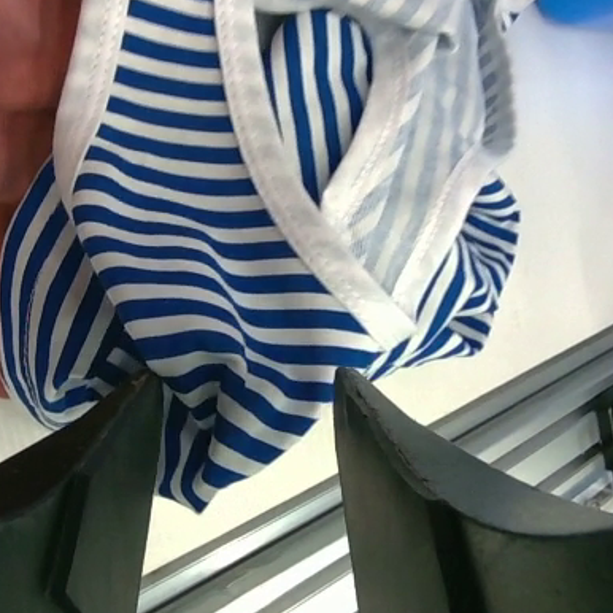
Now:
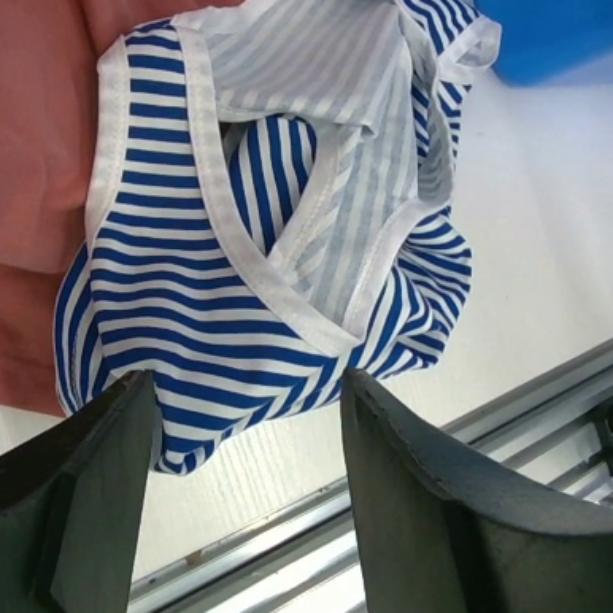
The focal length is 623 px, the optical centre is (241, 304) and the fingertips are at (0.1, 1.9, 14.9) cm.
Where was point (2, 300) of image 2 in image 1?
out of view
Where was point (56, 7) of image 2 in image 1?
out of view
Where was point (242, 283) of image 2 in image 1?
[291, 252]
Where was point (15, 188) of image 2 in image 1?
out of view
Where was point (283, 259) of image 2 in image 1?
[337, 214]
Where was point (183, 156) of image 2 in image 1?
[203, 54]
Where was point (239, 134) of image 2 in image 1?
[269, 31]
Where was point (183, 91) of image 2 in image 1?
out of view
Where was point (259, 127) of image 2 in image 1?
[301, 24]
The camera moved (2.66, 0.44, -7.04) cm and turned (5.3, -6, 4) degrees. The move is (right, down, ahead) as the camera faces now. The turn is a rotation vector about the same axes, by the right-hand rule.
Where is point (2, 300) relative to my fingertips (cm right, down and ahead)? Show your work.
In image 1: out of view, so can't triangulate
Depth ≈ 27.0 cm
Right of the camera = (x - centre x) · depth / focal length = (2 - 241) · 27.0 / 623 = -10.4 cm
Down from the camera = (y - centre y) · depth / focal length = (300 - 304) · 27.0 / 623 = -0.2 cm
From the fingertips = (right, down, depth) - fingertips = (-10.4, -0.2, 27.0) - (0.1, 1.9, 14.9) = (-10.5, -2.1, 12.1) cm
Between the fingers? no
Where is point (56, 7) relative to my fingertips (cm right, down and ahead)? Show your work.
In image 1: out of view, so can't triangulate
Depth ≈ 24.1 cm
Right of the camera ≈ -7.3 cm
Down from the camera ≈ -11.6 cm
From the fingertips = (right, down, depth) - fingertips = (-7.3, -11.6, 24.1) - (0.1, 1.9, 14.9) = (-7.4, -13.5, 9.2) cm
Between the fingers? no
